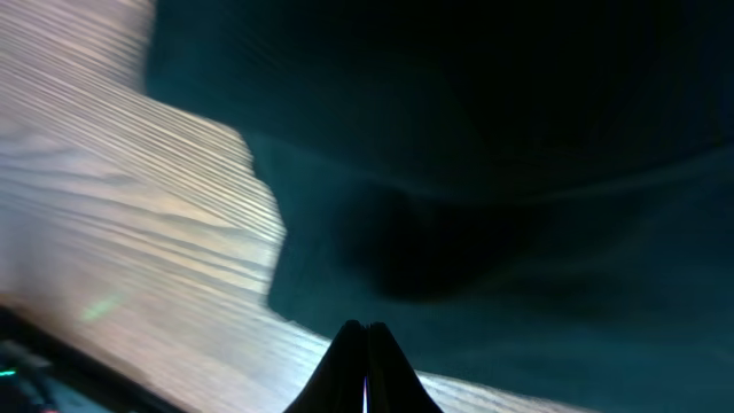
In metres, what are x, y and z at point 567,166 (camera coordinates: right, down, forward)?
(0.079, -0.015, 0.143)

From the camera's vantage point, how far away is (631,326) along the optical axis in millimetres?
160

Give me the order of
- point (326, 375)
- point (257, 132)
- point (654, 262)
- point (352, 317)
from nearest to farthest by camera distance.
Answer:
point (326, 375)
point (654, 262)
point (257, 132)
point (352, 317)

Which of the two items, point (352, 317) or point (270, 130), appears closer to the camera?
point (270, 130)

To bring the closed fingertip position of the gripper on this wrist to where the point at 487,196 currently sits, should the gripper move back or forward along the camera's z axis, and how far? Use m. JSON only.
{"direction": "forward", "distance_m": 0.064}

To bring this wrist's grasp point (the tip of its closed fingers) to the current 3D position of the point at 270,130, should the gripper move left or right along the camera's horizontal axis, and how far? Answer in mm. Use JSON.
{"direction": "left", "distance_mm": 44}

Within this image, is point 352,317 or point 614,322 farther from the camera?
point 352,317

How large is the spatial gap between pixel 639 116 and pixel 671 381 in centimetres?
12.1

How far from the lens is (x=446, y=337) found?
19.8 cm

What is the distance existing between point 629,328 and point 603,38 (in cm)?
12.1

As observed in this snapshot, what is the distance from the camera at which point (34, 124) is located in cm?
22.2

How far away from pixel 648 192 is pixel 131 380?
0.386m

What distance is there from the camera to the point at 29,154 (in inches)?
9.28

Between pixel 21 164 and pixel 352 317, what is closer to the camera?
pixel 352 317

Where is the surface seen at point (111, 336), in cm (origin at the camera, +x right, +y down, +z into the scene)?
(-20.3, 10.6, 29.7)

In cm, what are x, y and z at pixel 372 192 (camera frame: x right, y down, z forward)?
(0.4, -0.6, 17.7)

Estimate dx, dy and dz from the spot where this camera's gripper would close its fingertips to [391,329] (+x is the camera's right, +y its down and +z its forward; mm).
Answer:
(16, 35, 112)

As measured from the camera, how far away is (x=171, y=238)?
22.4cm

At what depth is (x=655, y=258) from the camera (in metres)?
0.145

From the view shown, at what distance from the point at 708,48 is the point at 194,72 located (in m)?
0.197

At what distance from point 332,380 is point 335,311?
0.152 m

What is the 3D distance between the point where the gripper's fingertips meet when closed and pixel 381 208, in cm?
9.1

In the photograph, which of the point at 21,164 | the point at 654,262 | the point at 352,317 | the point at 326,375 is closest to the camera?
the point at 326,375

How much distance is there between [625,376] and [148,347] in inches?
12.24

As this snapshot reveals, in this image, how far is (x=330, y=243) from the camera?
0.195m

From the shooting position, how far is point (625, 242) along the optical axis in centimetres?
14.7

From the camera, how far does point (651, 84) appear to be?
0.410 ft
